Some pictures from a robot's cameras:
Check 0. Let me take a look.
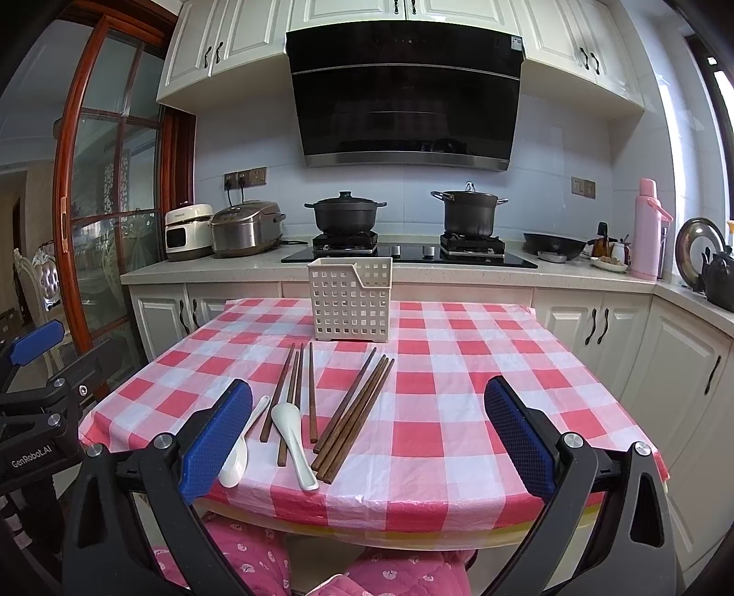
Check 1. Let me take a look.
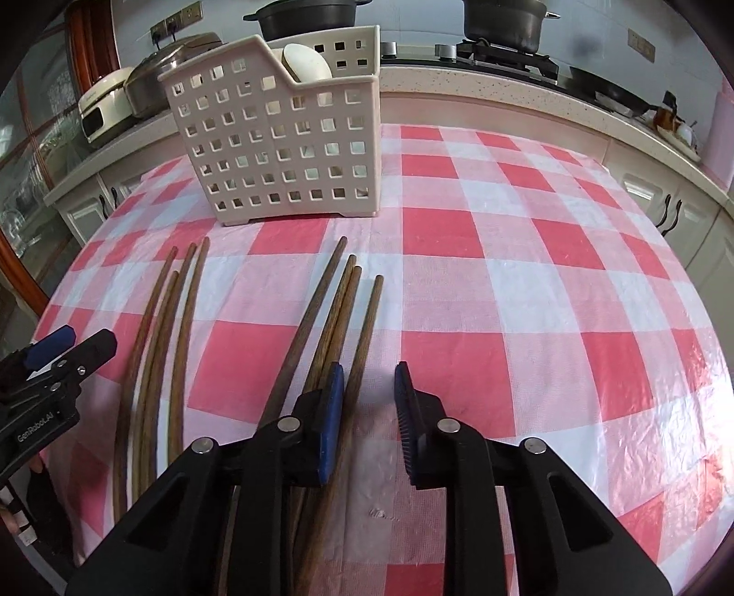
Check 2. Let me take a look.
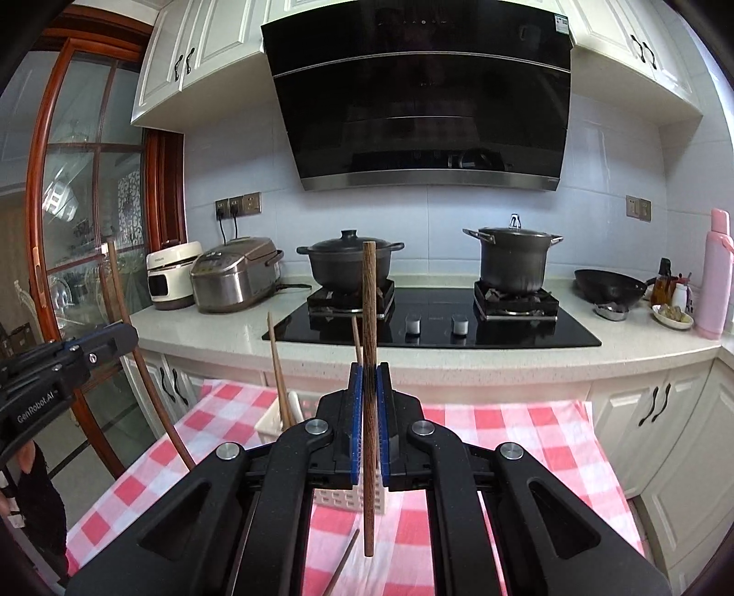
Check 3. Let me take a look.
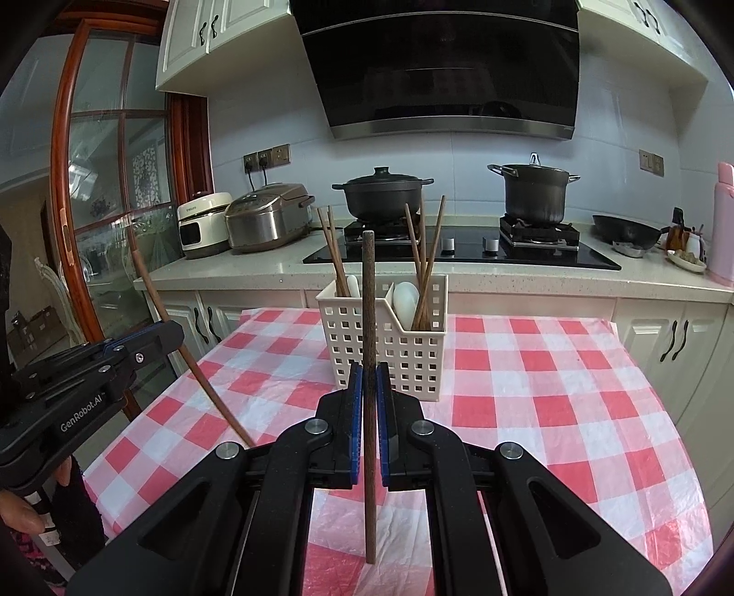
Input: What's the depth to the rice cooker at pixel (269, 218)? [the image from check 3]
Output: The distance between the lens and the rice cooker at pixel (269, 218) is 33.0 in.
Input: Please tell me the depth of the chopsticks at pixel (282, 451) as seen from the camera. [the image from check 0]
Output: The distance between the lens and the chopsticks at pixel (282, 451) is 10.4 in.
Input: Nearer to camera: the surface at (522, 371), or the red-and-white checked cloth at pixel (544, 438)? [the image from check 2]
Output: Out of the surface at (522, 371) and the red-and-white checked cloth at pixel (544, 438), closest to the camera is the red-and-white checked cloth at pixel (544, 438).
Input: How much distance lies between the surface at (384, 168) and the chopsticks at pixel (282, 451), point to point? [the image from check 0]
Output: A straight line from the surface at (384, 168) to the chopsticks at pixel (282, 451) would be 48.3 in long.
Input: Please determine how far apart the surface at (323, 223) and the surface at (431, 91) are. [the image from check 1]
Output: The straight-line distance between the surface at (323, 223) and the surface at (431, 91) is 11.1 in.
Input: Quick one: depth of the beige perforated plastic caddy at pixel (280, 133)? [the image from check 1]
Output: The estimated depth of the beige perforated plastic caddy at pixel (280, 133) from the camera is 6.1 in.
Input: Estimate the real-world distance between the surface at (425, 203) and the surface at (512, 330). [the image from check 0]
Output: Going straight from the surface at (425, 203) to the surface at (512, 330) covers 33.6 in.
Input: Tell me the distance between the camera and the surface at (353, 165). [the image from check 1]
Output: Looking through the camera, the surface at (353, 165) is about 6.9 in away.
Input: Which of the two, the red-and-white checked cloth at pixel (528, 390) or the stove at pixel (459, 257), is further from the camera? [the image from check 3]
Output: Of the red-and-white checked cloth at pixel (528, 390) and the stove at pixel (459, 257), the more distant from the viewpoint is the stove.
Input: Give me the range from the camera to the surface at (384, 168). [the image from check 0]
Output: The depth of the surface at (384, 168) is 47.2 in.
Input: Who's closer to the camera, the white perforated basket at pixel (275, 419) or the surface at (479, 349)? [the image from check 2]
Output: Comparing the white perforated basket at pixel (275, 419) and the surface at (479, 349), the smaller distance from the camera belongs to the white perforated basket at pixel (275, 419).
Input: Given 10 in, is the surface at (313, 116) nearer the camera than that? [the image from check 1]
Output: Yep.
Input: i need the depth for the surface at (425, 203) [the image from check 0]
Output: Looking through the camera, the surface at (425, 203) is about 48.5 in away.
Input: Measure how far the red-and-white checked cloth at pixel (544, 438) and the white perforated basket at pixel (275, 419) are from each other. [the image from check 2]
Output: Measured point to point, the red-and-white checked cloth at pixel (544, 438) and the white perforated basket at pixel (275, 419) are 17.1 in apart.
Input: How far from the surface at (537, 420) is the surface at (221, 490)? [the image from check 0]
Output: The real-world distance between the surface at (221, 490) and the surface at (537, 420) is approximately 12.0 in.
